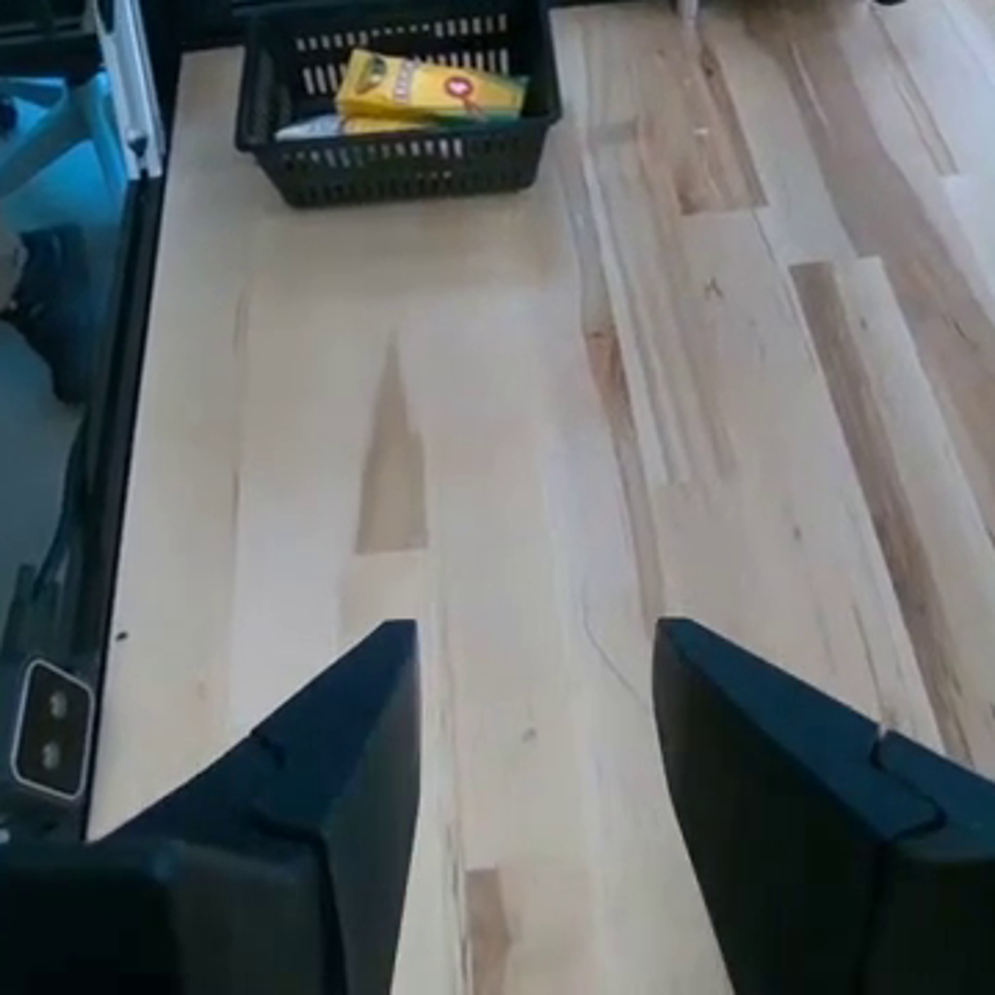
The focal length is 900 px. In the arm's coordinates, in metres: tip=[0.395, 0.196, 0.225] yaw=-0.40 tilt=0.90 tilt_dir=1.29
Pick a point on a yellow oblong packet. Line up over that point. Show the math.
Yellow oblong packet: at (391, 87)
Where the gripper would land: (592, 892)
Gap right in the picture ≈ -0.079 m
Gap up in the picture ≈ 0.381 m
Picture right, in the arm's axes = (cos(yaw), sin(yaw)) = (cos(-0.40), sin(-0.40)) = (0.921, -0.389)
Picture up, in the arm's axes = (-sin(yaw), cos(yaw)) = (0.389, 0.921)
Move = gap right * picture right + gap up * picture up = -0.079 * (0.921, -0.389) + 0.381 * (0.389, 0.921) = (0.075, 0.382) m
Goal = tip + move = (0.395, 0.196) + (0.075, 0.382) = (0.470, 0.578) m
Length of the move = sqrt(0.075^2 + 0.382^2) = 0.389 m
Already lined up (within 0.02 m)? 0.389 >= 0.02, so no
